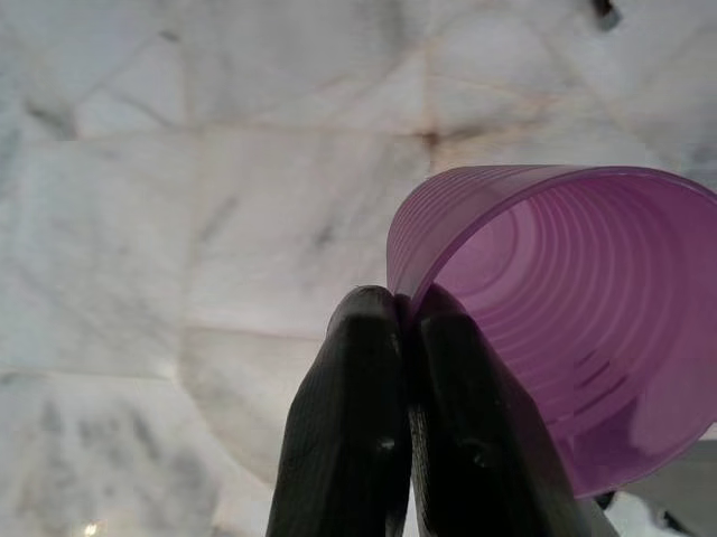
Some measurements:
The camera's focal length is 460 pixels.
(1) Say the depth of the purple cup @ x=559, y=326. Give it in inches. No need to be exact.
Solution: 6 inches
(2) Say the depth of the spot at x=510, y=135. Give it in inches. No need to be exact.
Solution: 27 inches
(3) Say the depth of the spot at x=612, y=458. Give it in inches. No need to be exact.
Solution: 4 inches
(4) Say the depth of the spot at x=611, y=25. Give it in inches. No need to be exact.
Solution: 27 inches
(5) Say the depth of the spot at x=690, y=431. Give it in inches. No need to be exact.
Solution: 4 inches
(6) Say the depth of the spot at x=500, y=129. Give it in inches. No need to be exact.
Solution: 27 inches
